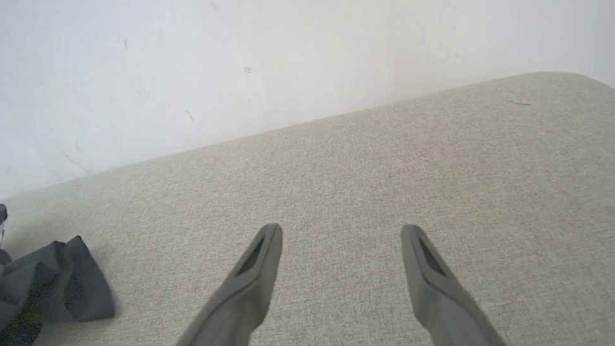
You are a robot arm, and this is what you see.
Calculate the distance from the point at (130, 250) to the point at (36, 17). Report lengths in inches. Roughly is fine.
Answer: ~16 in.
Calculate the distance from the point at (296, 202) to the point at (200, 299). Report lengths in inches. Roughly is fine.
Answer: ~4 in.
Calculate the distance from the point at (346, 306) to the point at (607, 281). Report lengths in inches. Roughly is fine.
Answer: ~6 in.
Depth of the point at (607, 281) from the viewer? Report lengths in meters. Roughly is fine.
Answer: ~0.15 m.
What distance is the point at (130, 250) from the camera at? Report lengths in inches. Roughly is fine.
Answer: ~11 in.
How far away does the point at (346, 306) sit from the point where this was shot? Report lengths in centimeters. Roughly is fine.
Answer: ~19 cm.
